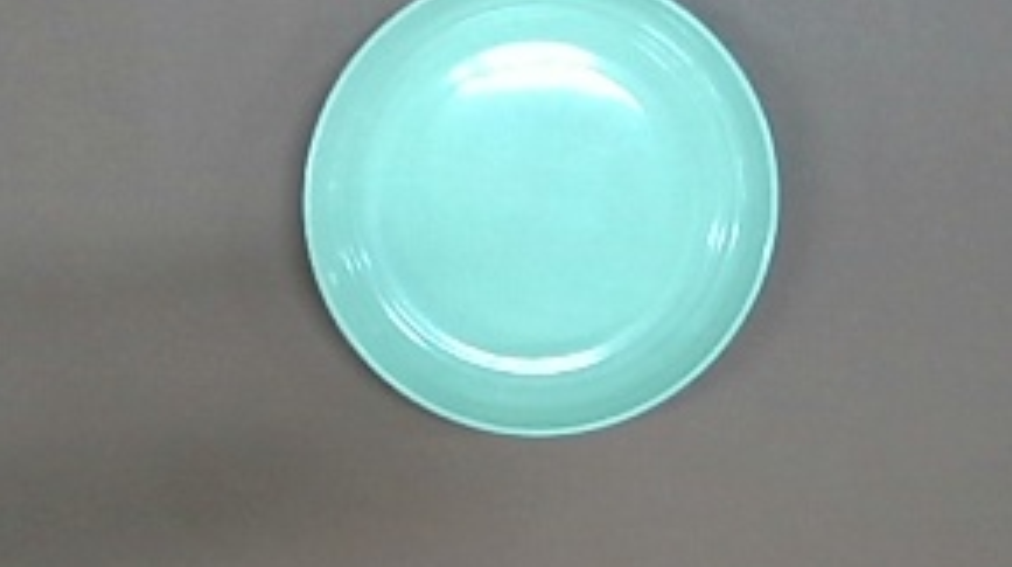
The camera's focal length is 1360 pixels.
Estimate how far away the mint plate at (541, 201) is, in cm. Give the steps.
Physical size ≈ 20.1 cm
Opposite edges: (302, 201), (779, 201)
Size in the image = 779 − 302 = 477 px
Depth = focal length × physical size / size in the image = 1360 × 20.1 / 477 = 57.3 cm
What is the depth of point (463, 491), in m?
0.608
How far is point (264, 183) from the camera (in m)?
0.586
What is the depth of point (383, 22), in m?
0.577
